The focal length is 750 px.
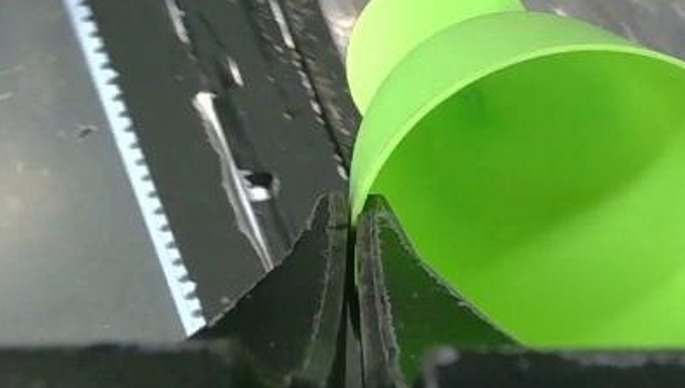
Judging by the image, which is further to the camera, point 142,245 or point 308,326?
point 142,245

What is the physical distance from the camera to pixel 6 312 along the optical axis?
49.0 centimetres

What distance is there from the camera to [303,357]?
0.242 ft

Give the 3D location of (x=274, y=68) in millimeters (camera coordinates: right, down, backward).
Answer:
(-40, -75, -442)

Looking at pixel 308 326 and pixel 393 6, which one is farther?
pixel 393 6

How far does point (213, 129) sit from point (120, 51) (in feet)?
0.264

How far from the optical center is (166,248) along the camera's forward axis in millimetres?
462

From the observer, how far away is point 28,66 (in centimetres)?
48.1

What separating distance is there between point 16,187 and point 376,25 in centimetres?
31.1

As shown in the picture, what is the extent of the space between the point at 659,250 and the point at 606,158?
25mm

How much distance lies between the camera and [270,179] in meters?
0.445

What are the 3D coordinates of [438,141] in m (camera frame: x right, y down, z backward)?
(0.025, -0.014, -0.193)

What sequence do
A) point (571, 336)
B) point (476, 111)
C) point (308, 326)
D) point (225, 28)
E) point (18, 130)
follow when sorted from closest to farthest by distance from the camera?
point (308, 326)
point (571, 336)
point (476, 111)
point (225, 28)
point (18, 130)

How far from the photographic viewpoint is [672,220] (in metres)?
0.166

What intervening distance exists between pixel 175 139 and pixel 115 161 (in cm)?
4.3

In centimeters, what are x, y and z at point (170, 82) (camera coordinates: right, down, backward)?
(-10.5, -6.9, -45.7)

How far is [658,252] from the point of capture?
0.167 m

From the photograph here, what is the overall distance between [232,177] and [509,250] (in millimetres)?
286

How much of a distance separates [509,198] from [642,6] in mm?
255

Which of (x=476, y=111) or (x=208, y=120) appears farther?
(x=208, y=120)

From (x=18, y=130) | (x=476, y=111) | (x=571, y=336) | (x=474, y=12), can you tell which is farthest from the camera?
(x=18, y=130)

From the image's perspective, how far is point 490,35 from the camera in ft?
0.474

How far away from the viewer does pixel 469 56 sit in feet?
0.446
